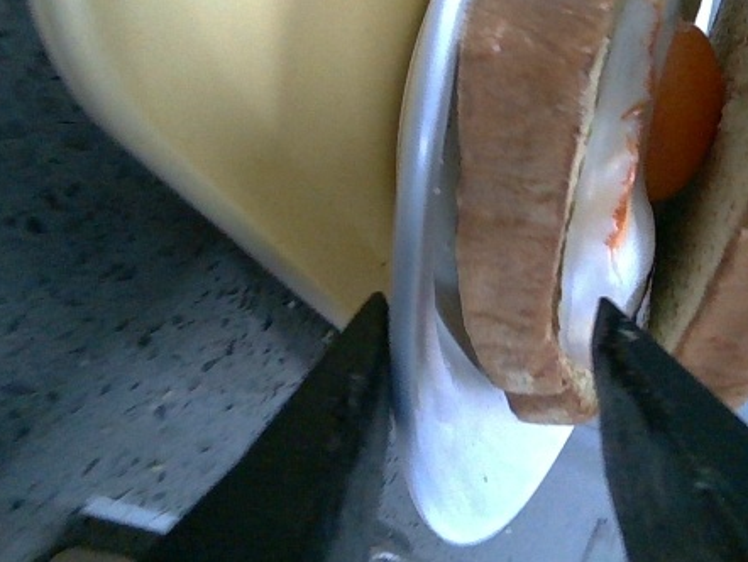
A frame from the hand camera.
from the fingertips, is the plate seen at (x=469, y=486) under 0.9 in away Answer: Nope.
